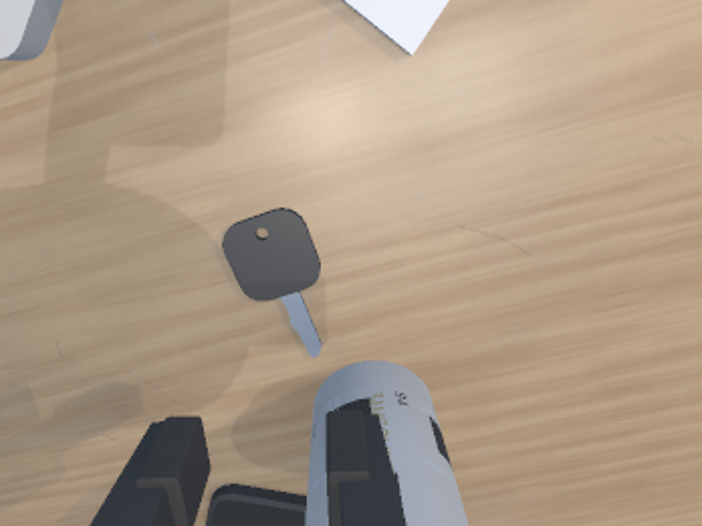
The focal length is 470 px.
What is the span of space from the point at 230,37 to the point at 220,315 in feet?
0.277

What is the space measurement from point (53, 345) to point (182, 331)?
4.8 cm

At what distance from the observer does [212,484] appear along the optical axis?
187 mm

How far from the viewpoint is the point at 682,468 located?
190 millimetres

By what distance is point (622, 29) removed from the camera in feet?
0.435

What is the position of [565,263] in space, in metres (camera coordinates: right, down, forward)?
(0.069, 0.001, 0.156)

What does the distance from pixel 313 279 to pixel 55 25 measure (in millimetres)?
98

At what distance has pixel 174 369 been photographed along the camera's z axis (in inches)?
6.53

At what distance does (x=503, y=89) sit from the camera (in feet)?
0.448

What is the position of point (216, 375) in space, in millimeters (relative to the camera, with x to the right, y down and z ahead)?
(-50, 42, 167)

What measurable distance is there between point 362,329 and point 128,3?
0.116 meters

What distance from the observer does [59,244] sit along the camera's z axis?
0.148m

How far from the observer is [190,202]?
0.474 feet

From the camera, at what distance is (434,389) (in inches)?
6.79
